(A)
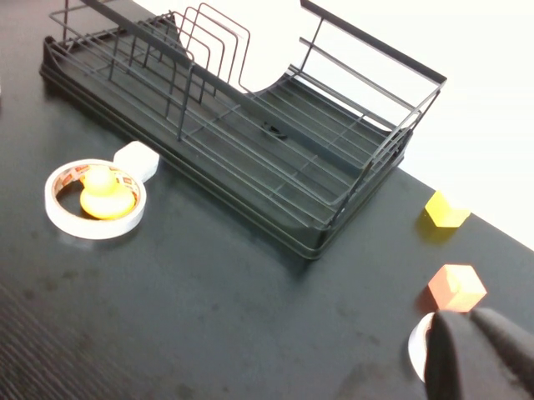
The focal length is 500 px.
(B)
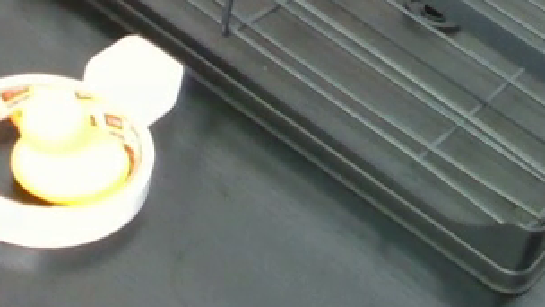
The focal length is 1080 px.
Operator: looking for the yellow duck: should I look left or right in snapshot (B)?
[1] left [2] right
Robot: 1
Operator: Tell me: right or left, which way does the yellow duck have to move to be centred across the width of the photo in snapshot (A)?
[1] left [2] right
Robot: 2
